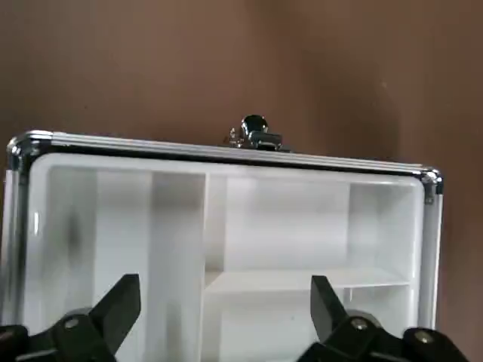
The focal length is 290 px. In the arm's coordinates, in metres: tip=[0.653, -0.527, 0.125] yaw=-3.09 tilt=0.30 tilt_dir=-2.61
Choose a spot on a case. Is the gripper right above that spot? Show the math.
Case: at (225, 230)
Going straight down, the gripper lands at: (214, 261)
Offset right in the picture ≈ 0.007 m
Offset up in the picture ≈ 0.021 m
Picture right, in the arm's axes = (cos(yaw), sin(yaw)) = (cos(-3.09), sin(-3.09)) = (-0.999, -0.052)
Picture up, in the arm's axes = (-sin(yaw), cos(yaw)) = (0.052, -0.999)
Move = offset right × picture right + offset up × picture up = 0.007 × (-0.999, -0.052) + 0.021 × (0.052, -0.999) = (-0.006, -0.021) m
Goal = tip + move = (0.653, -0.527) + (-0.006, -0.021) = (0.647, -0.548) m
Distance to move = √((-0.006)² + (-0.021)²) = 0.022 m
Lined up (within 0.02 m)? 0.022 ≥ 0.02, so no
